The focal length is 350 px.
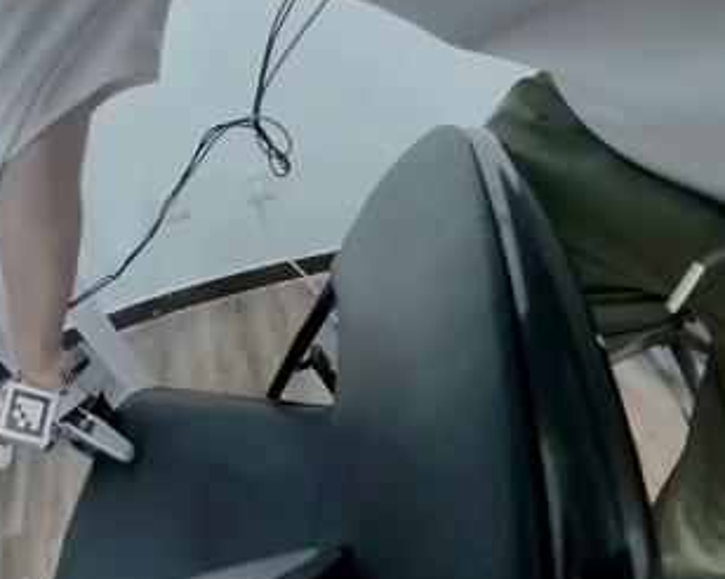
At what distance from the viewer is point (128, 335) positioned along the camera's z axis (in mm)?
1266

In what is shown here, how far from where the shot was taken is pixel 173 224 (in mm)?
1123

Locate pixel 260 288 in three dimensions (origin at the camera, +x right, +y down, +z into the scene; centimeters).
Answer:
(-38.5, -1.1, 138.5)

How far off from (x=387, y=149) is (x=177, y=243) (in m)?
0.758

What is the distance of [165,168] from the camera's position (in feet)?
3.361

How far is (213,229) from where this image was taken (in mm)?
1192

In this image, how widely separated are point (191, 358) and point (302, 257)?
0.531 meters

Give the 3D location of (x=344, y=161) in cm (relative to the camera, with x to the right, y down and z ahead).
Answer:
(-6.8, -43.8, 125.4)

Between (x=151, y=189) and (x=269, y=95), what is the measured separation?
420 millimetres

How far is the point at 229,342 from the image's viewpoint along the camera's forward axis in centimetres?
121.7

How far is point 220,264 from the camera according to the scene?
1268 mm

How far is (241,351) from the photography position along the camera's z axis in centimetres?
117.1

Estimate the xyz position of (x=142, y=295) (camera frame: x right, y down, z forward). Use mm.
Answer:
(-746, -8, 1188)

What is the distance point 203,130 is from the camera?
3.346 feet

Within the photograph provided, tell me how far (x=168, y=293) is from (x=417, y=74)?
3.610 feet

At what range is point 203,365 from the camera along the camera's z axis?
116.3cm
